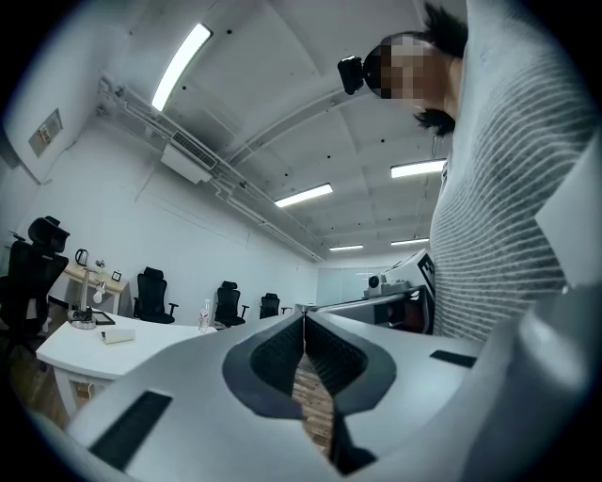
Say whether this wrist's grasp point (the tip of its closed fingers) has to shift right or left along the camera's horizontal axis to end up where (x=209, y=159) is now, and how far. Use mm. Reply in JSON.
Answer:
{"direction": "left", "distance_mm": 1581}

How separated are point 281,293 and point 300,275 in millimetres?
1269

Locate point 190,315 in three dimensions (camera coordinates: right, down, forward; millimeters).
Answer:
(-2157, 1437, 2135)

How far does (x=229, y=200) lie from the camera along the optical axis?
8.979 ft

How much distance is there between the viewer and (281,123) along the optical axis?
1882 mm

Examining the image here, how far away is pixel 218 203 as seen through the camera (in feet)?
9.74

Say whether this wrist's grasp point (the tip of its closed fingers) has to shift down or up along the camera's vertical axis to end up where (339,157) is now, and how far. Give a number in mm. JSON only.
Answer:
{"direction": "up", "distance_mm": 1725}

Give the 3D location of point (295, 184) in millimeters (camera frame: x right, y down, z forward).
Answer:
(-148, -1420, 3323)

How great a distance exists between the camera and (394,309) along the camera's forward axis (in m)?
0.13

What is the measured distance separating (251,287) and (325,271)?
3376 mm

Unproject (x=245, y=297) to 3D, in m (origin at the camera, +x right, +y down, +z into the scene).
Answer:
(-1.409, 1.420, 3.294)

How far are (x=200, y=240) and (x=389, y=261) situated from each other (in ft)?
19.00

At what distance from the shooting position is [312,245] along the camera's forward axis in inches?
228.25

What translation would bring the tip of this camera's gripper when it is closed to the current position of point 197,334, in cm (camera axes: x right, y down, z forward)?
(-67.9, 54.3, 57.5)

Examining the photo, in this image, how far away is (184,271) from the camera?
2.21 m

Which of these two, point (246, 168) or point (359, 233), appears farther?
point (359, 233)

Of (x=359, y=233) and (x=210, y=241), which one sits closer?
(x=210, y=241)

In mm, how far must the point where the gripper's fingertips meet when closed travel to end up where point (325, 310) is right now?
29

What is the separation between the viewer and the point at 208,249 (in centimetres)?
267.8

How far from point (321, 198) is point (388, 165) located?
1858 millimetres

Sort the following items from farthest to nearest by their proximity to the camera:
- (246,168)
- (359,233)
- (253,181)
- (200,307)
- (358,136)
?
(359,233) → (253,181) → (246,168) → (200,307) → (358,136)

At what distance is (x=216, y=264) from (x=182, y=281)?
821mm

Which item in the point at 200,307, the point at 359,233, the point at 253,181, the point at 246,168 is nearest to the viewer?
the point at 200,307

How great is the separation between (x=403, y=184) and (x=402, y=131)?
4.511 ft

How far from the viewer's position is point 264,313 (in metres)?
3.31

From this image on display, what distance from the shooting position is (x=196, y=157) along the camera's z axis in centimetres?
181.6

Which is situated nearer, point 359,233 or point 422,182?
point 422,182
